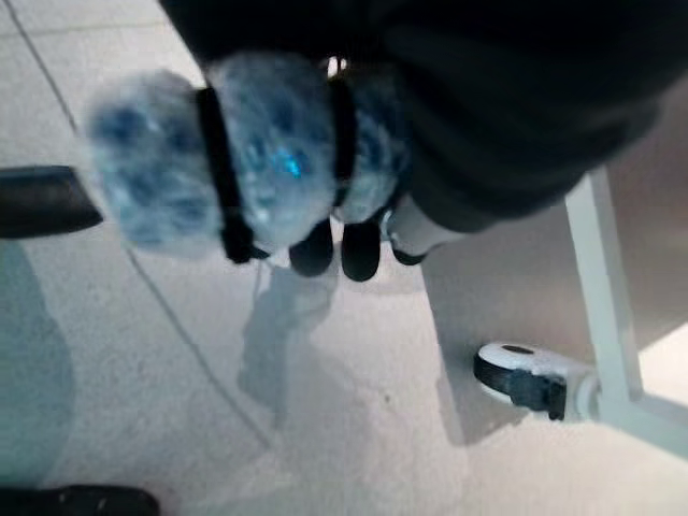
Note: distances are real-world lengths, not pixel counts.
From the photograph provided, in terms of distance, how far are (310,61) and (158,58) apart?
41.5 cm

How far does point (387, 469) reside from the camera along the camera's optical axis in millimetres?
495

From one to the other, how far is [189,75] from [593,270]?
0.50 meters

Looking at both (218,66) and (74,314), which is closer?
(218,66)

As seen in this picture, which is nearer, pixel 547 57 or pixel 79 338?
pixel 547 57

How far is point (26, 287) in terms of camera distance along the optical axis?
341 mm

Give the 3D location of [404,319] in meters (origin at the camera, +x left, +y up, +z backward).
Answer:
(-0.078, -0.061, -0.490)

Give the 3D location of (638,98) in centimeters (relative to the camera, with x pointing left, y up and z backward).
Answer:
(-6.5, 4.1, -7.6)

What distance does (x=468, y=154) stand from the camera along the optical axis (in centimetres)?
9.9

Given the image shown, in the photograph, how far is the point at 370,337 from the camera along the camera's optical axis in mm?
473

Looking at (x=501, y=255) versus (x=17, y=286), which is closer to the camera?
(x=17, y=286)

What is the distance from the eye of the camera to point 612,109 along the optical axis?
79 millimetres

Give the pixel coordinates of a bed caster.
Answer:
[528, 378]

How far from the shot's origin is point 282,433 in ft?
1.44

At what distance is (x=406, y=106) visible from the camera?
8.3 centimetres

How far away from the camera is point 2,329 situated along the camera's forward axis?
33.6 centimetres

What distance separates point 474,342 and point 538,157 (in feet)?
1.58

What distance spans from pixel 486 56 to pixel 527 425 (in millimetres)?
646
